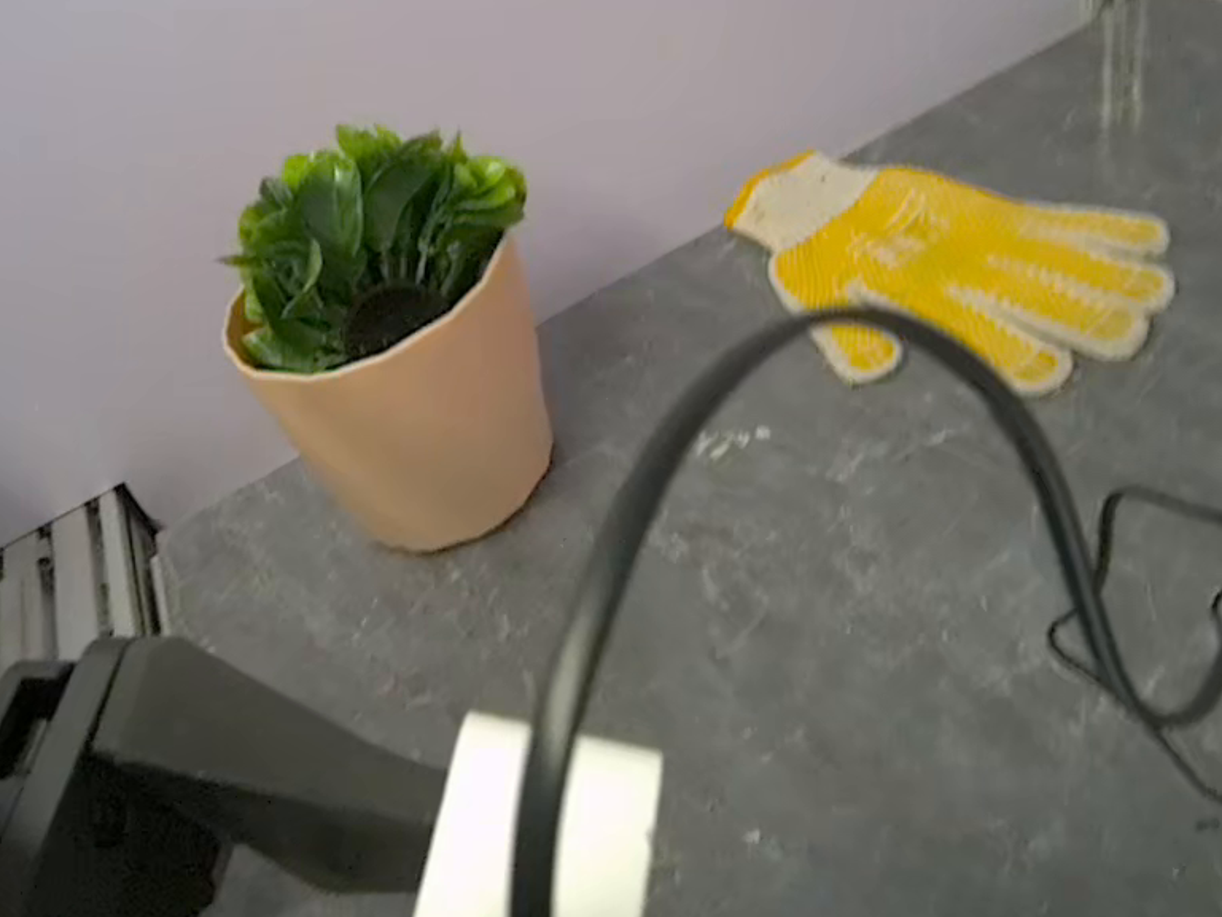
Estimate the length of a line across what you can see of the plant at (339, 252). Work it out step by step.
Actual size ≈ 12.3 cm
Edge pixels: (244, 312), (495, 157)
Apparent size = √((495 - 244)² + (312 - 157)²) = 295 px
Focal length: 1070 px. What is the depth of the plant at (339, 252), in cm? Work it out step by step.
Distance = focal length · actual size / apparent size = 1070 · 12.3 / 295 = 44.6 cm
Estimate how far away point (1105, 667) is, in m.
0.36
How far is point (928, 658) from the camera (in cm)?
40.4
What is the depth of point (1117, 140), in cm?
58.9
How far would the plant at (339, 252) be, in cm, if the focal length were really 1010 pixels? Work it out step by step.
Distance = focal length · actual size / apparent size = 1010 · 12.3 / 295 = 42.1 cm
